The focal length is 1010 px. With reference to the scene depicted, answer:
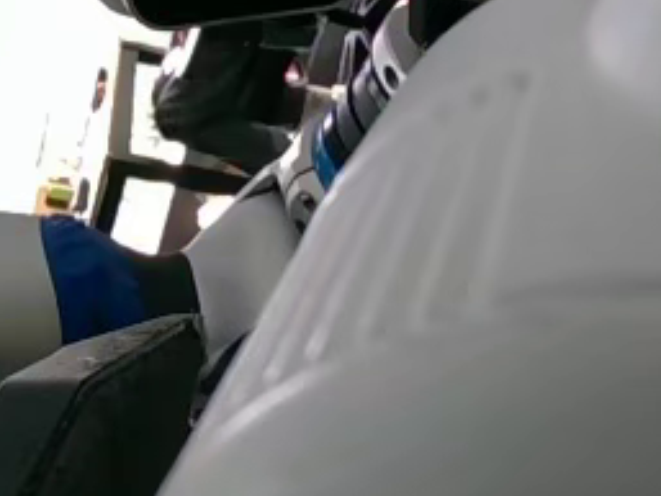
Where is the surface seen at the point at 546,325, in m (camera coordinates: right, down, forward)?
(0.011, 0.004, 0.052)

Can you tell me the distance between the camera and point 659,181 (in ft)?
0.188

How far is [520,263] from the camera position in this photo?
0.057 meters

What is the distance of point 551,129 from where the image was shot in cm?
6.5

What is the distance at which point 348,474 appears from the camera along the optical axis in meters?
0.053

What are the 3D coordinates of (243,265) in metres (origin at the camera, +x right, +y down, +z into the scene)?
(-0.027, 0.006, 0.332)

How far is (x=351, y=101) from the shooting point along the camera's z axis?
27.6 cm

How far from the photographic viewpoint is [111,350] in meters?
0.093

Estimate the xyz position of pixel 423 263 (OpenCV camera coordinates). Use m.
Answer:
(0.006, 0.001, 0.062)

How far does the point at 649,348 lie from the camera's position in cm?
4.9

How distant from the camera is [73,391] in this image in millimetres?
82

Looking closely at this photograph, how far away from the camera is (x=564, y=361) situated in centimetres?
5.0
